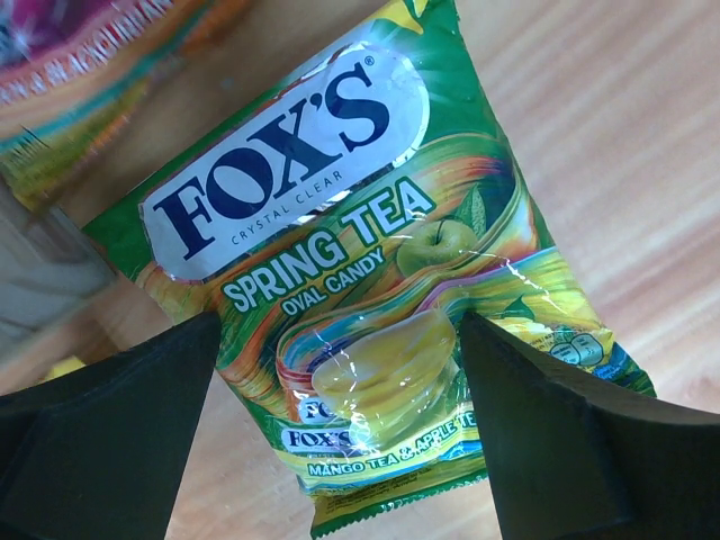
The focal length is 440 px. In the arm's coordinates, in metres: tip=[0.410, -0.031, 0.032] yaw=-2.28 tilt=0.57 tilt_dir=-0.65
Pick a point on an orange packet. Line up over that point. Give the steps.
Orange packet: pixel (79, 79)
Spot straight below the gripper: (337, 324)
Offset right in the picture ≈ -0.069 m
Offset up in the picture ≈ 0.077 m
Picture right, in the arm's axes = (cos(yaw), sin(yaw)) = (cos(-2.28), sin(-2.28)) = (-0.651, -0.759)
Picture up, in the arm's axes = (-sin(yaw), cos(yaw)) = (0.759, -0.651)
Move = offset right × picture right + offset up × picture up = -0.069 × (-0.651, -0.759) + 0.077 × (0.759, -0.651) = (0.103, 0.002) m
New position = tip + move = (0.410, -0.031) + (0.103, 0.002) = (0.513, -0.029) m
Length of the move = √(0.103² + 0.002²) = 0.103 m
Lined up before moving (within 0.02 m)? 0.103 ≥ 0.02, so no
